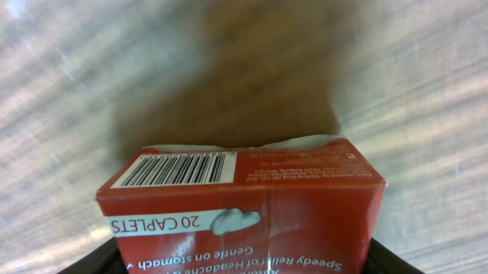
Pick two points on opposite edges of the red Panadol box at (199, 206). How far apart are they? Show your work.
True size ~ 6.7 cm
Edge pixels: (100, 206), (379, 206)
Apparent size = 379 - 100 = 279 px
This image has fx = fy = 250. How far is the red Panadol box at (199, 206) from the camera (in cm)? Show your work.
Distance from the camera = focal length * true size / apparent size = 250 * 6.7 / 279 = 6.0 cm
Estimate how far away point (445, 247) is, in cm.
11.3
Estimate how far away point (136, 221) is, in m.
0.06
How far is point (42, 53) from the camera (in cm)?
7.4
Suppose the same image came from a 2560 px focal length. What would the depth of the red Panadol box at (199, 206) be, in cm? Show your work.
Distance from the camera = focal length * true size / apparent size = 2560 * 6.7 / 279 = 61.5 cm
